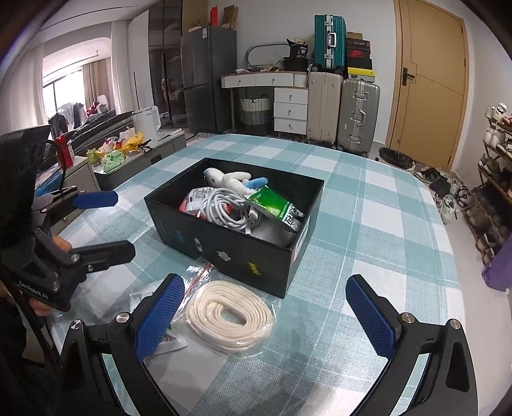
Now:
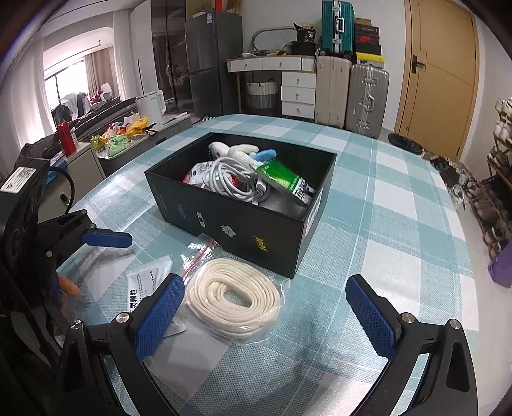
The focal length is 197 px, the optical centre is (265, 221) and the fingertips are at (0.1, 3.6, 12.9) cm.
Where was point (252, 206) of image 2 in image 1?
[245, 236]
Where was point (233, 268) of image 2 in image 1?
[229, 290]
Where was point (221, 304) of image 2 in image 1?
[218, 322]
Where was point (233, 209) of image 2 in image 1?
[228, 237]
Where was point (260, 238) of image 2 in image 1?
[253, 263]
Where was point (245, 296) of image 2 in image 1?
[240, 315]
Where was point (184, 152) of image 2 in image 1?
[181, 179]
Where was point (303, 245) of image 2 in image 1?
[292, 268]
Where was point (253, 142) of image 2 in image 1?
[246, 169]
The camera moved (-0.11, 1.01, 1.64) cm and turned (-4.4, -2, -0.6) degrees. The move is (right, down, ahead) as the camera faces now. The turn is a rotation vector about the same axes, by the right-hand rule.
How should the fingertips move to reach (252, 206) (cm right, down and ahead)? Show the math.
Match in image 1: (245, 236)
Lens distortion: small
With the camera's turn undone = (245, 236) rotated by (4.4, 2, 0.6) degrees = (252, 221)
Shift in y = 221 - 206 = 15 px
Pixels from centre = 221 - 221 = 0 px
Depth = (focal length * move down - pixels from centre * move ahead) / shift = (197 * 1.01 - 0 * 1.64) / 15 = (198.97 - 0) / 15 = 198.97 / 15 = 13.3 cm
Right of the camera = (x - centre x) * depth / focal length = (252 - 265) * 13.3 / 197 = -0.9 cm
Down from the camera = (y - centre y) * depth / focal length = (206 - 221) * 13.3 / 197 = -1.0 cm
From the fingertips = (right, down, depth) - fingertips = (-0.9, -1.0, 13.3) - (0.1, 3.6, 12.9) = (-1.0, -4.6, 0.4) cm
Would closing now pinch that exact spot? no
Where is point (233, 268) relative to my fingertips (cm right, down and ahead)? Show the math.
Match in image 1: (229, 290)
Lens distortion: small
With the camera's turn undone = (229, 290) rotated by (4.4, 2, 0.6) degrees = (236, 273)
Shift in y = 273 - 268 = 5 px, too small to triangulate
Depth: about 16.1 cm
Right of the camera = (x - centre x) * depth / focal length = (233 - 265) * 16.1 / 197 = -2.6 cm
Down from the camera = (y - centre y) * depth / focal length = (268 - 221) * 16.1 / 197 = 3.8 cm
From the fingertips = (right, down, depth) - fingertips = (-2.6, 3.8, 16.1) - (0.1, 3.6, 12.9) = (-2.7, 0.2, 3.2) cm
Would closing now pinch that exact spot? no
